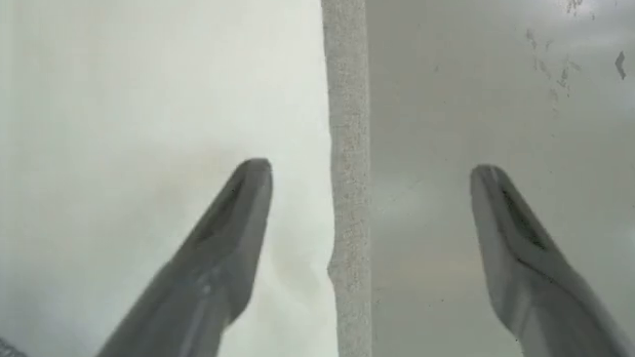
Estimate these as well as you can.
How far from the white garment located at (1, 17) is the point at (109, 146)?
Roughly 0.046 m in a straight line.
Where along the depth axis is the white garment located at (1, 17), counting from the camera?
Approximately 0.135 m.
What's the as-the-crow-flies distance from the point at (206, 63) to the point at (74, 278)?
I get 0.081 m.
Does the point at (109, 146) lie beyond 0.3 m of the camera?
No
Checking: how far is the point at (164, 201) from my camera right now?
Close to 0.174 m.
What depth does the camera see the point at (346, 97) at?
The camera is 0.229 m from the point at (346, 97).
